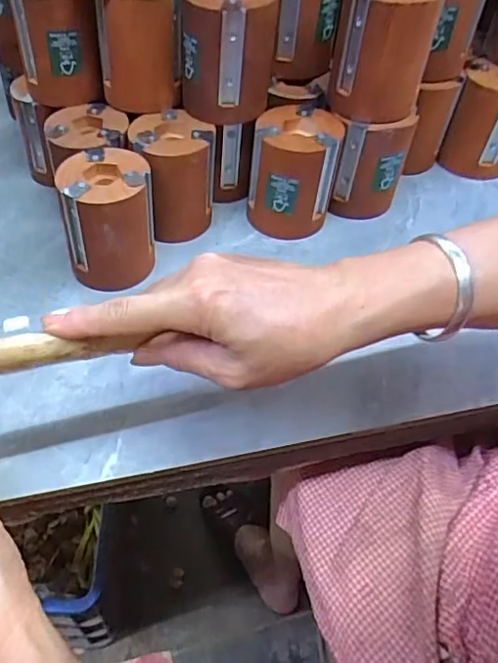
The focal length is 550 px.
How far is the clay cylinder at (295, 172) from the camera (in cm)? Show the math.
Opposite edges: (294, 105), (294, 240)
Physical size ~ 13.0 cm
Size in pixels = 240 - 105 = 135 px
Depth = focal length * physical size / size in pixels = 550 * 13.0 / 135 = 53.0 cm
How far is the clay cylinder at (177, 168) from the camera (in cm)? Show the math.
Opposite edges: (167, 110), (191, 240)
Physical size ~ 12.8 cm
Size in pixels = sqrt((191 - 167)**2 + (240 - 110)**2) = 132 px
Depth = focal length * physical size / size in pixels = 550 * 12.8 / 132 = 53.3 cm
